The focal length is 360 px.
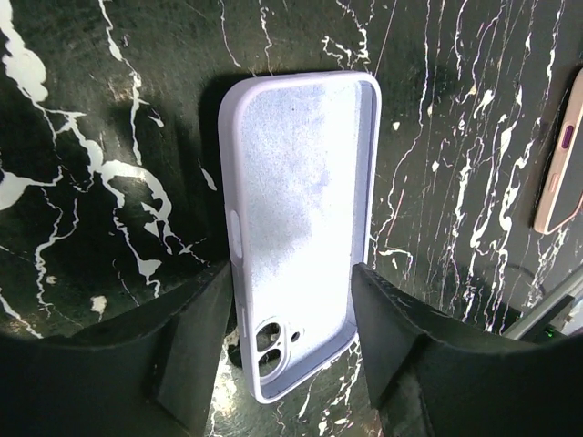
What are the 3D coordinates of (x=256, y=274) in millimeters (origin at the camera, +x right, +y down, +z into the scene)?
(-16, 23, 155)

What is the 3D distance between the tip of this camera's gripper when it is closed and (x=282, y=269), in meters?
0.02

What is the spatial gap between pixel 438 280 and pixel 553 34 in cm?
18.6

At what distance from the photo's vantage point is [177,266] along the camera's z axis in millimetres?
138

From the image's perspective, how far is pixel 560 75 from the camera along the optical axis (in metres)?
0.26

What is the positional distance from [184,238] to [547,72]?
0.27m

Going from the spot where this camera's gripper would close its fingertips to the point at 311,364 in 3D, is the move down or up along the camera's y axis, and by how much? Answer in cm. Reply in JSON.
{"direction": "down", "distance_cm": 5.9}

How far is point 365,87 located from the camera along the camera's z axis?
151 mm

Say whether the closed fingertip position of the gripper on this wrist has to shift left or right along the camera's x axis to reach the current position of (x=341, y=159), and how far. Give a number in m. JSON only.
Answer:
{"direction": "right", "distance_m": 0.024}

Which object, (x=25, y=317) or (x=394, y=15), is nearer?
(x=25, y=317)

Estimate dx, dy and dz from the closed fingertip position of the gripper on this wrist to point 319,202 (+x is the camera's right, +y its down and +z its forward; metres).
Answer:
(0.014, -0.028, 0.014)

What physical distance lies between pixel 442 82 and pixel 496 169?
0.10 meters

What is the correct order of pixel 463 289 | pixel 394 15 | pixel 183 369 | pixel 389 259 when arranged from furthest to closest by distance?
pixel 463 289 > pixel 389 259 > pixel 394 15 > pixel 183 369

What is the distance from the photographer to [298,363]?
0.637 feet

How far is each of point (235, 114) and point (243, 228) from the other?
0.04m

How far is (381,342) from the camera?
97 mm

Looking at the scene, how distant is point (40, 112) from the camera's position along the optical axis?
9.7cm

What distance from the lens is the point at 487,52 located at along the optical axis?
20.2cm

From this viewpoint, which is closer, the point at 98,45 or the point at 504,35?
the point at 98,45

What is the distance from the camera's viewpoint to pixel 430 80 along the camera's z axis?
0.18m

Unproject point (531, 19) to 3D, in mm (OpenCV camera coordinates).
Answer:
(146, -124, 216)

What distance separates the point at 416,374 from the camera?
0.230 feet

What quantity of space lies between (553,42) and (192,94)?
10.13 inches

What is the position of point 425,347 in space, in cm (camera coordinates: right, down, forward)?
(2.5, 2.4, 6.7)

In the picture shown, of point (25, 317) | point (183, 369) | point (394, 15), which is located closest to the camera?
point (183, 369)

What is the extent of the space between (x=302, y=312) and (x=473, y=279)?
0.637ft

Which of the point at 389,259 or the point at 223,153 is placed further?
the point at 389,259
